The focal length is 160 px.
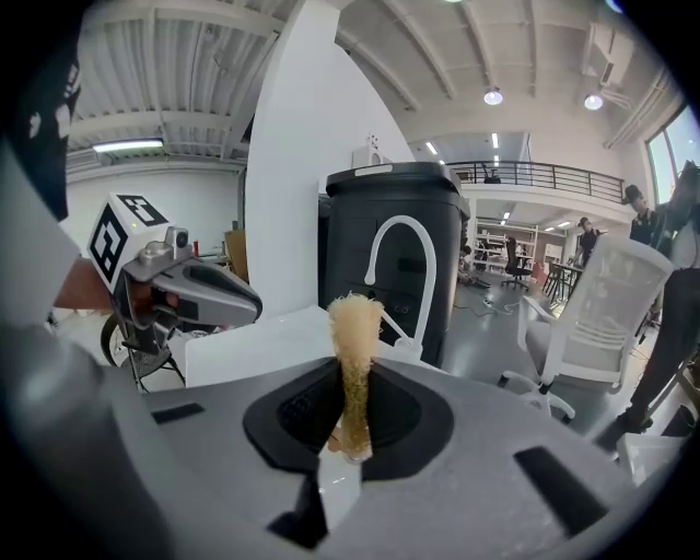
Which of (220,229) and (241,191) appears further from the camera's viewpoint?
(220,229)

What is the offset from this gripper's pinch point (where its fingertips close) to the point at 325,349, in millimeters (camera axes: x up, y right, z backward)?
(-183, -80, -380)

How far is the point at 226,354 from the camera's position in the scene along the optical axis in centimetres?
36.3

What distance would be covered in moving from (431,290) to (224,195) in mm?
4466

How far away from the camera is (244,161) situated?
2.69 metres

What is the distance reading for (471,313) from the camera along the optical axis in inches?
77.66

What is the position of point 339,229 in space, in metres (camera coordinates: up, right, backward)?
(0.186, -0.056, -0.660)

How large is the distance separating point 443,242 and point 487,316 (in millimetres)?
2177

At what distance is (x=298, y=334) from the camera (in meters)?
0.55

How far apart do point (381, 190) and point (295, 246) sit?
0.37 metres

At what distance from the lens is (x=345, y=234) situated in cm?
64.8

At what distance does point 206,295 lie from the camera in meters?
0.12

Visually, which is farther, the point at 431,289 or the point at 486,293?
the point at 486,293

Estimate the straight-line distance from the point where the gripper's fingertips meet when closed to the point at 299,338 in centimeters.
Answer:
49.1

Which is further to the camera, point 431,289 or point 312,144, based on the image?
point 312,144

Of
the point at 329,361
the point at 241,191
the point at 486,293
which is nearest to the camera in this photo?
the point at 329,361

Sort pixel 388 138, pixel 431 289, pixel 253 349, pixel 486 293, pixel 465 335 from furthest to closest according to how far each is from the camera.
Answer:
1. pixel 486 293
2. pixel 388 138
3. pixel 465 335
4. pixel 253 349
5. pixel 431 289

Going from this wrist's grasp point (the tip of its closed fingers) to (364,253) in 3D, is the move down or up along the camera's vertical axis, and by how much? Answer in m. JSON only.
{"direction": "up", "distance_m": 0.133}

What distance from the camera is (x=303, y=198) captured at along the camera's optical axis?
0.57 meters

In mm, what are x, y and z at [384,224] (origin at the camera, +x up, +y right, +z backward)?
(114, 71, -363)

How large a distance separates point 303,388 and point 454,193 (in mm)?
632

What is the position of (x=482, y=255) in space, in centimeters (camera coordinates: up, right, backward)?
(64.1, 435.6, -467.9)

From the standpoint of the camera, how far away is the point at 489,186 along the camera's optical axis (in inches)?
149.07

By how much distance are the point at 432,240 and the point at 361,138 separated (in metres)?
2.06

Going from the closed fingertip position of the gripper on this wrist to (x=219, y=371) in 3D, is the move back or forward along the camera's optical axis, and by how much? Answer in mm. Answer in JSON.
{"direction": "forward", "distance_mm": 199}

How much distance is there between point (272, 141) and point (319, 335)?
2.231 ft

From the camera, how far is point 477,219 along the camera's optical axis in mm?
4670
